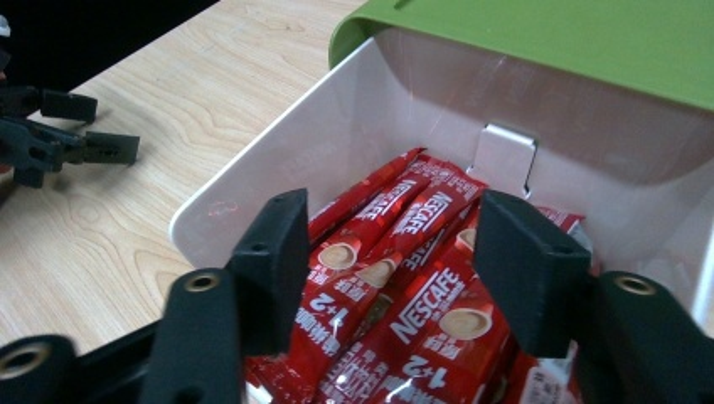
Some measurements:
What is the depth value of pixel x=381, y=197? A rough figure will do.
Looks like 7 inches.
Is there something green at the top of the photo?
Yes, a green lid or cover
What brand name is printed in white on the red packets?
Nescafe
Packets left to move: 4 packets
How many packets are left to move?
4 packets
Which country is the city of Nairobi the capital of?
Kenya
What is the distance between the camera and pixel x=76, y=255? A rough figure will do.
I'd estimate 10 inches.
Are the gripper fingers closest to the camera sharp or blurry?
Slightly blurry
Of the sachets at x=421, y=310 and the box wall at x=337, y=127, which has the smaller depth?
The sachets.
